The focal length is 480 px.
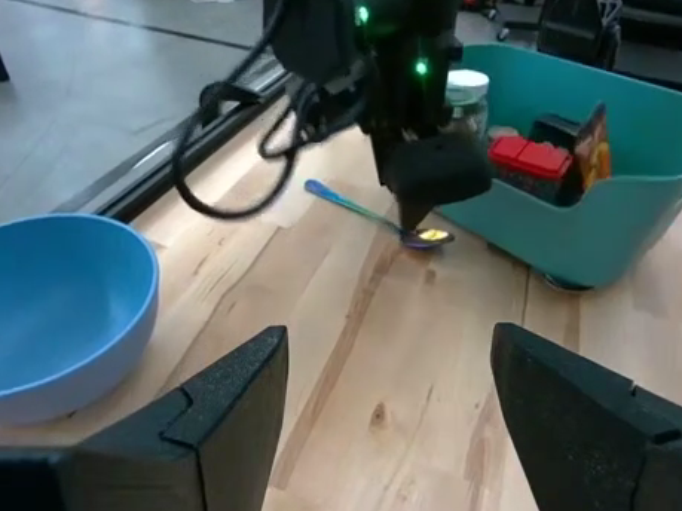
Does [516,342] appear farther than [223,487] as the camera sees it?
Yes

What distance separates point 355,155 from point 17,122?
2.639 m

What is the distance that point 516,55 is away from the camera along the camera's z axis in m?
0.514

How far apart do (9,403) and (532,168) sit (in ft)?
1.280

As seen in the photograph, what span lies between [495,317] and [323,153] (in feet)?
0.935

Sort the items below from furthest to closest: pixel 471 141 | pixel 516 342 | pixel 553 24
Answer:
pixel 553 24
pixel 471 141
pixel 516 342

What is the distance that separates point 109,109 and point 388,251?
2712mm

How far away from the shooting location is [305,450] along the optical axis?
0.953 ft

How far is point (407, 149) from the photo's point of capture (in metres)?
0.306

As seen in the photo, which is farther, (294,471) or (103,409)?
(103,409)

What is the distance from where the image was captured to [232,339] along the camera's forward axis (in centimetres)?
35.3

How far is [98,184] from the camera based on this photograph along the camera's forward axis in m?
2.136

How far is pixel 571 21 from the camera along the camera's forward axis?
530mm

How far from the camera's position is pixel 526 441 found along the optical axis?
0.293 ft

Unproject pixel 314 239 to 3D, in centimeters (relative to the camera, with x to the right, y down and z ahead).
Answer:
(-2.4, -1.4, 44.5)

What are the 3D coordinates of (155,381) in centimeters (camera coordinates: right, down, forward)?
(-12.5, 8.4, 32.4)

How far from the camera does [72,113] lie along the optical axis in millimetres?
2603
